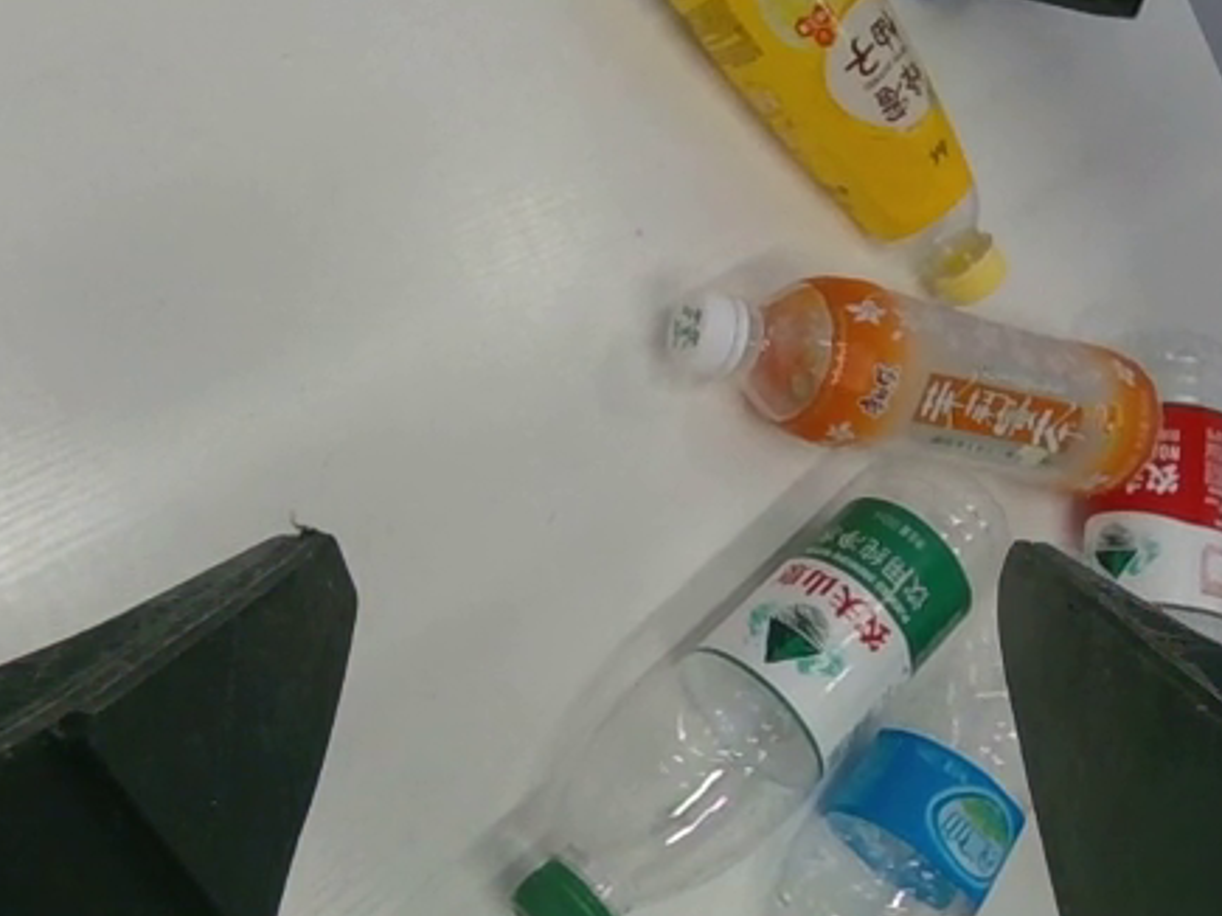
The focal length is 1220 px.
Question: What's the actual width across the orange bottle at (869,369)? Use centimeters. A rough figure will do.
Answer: 5 centimeters

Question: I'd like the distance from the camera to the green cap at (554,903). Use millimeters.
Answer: 373 millimeters

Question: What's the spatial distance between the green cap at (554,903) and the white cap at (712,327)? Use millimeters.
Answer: 194 millimeters

